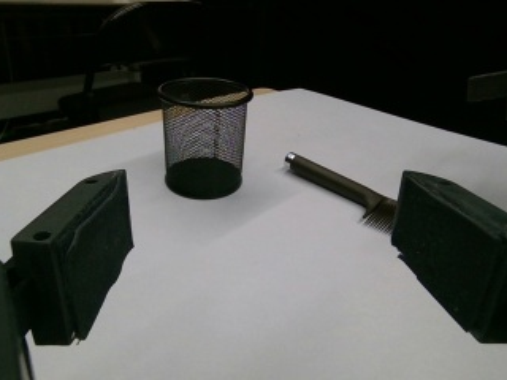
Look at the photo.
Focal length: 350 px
1. If I drag the comb @ column 344, row 186 straight away from the cup @ column 203, row 138, which way does it move in the image, right or left?
right
2. Imagine wiping the image blank with a sideways stroke beginning at the left border. Does the comb @ column 344, row 186 vanish ahead of the centre point?
no
